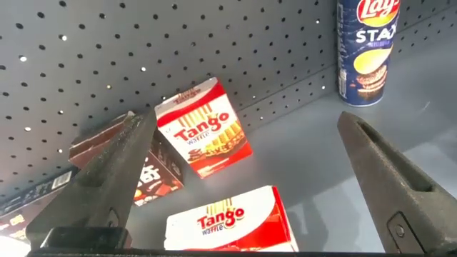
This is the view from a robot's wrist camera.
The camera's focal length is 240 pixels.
- The red wafer box at 198,124 — how wide is it in reality? Roughly is fine.
- About 10 cm.
- whats closer to the camera the brown cookie box at 161,178 or the red wafer box at 198,124
- The red wafer box.
